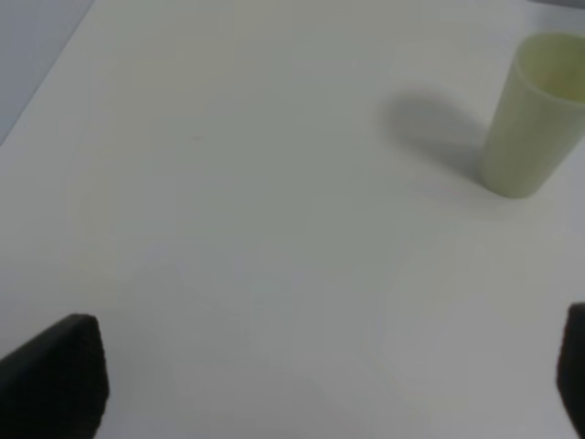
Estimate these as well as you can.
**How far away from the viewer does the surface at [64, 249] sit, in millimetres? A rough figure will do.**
409

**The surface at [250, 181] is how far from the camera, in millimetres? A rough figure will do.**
460

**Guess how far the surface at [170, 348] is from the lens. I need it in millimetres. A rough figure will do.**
360

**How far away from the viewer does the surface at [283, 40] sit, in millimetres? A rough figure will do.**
594

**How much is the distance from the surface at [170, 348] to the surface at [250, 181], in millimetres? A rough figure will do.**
158

